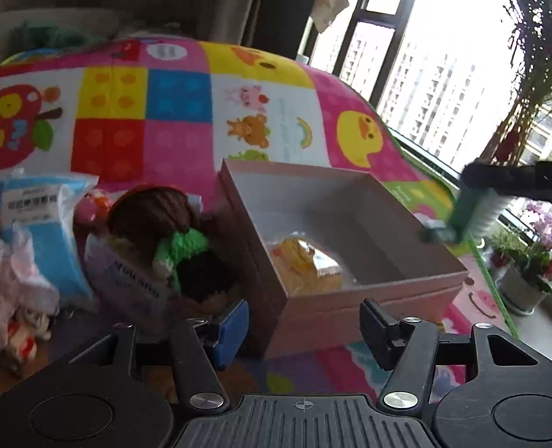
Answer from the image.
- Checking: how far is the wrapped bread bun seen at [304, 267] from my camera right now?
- 26.1 cm.
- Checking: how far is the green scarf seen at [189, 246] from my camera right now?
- 23.5 cm.
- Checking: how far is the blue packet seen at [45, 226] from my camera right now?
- 19.4 cm.
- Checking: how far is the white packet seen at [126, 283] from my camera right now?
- 21.6 cm.
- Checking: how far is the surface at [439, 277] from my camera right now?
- 24.7 cm.
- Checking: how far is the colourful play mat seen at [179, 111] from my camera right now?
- 42.7 cm.
